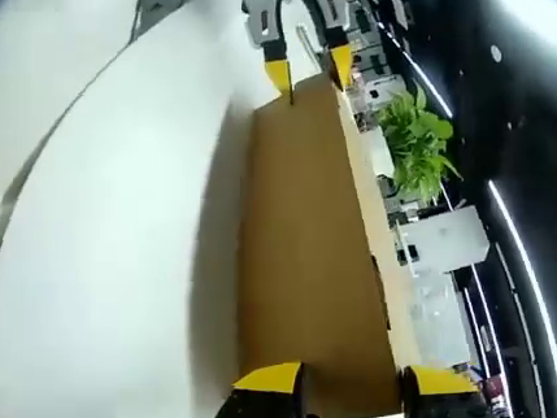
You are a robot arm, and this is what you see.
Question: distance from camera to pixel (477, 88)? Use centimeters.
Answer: Estimated at 285.4 centimeters.

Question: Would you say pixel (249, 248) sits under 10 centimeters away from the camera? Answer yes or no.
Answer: No.

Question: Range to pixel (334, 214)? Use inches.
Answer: It's roughly 6.0 inches from the lens.

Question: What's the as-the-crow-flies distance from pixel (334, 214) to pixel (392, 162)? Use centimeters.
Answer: Estimated: 69.8 centimeters.

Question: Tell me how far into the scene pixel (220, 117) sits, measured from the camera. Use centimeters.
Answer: 22.5 centimeters, roughly.

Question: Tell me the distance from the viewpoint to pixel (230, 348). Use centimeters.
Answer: Approximately 14.4 centimeters.

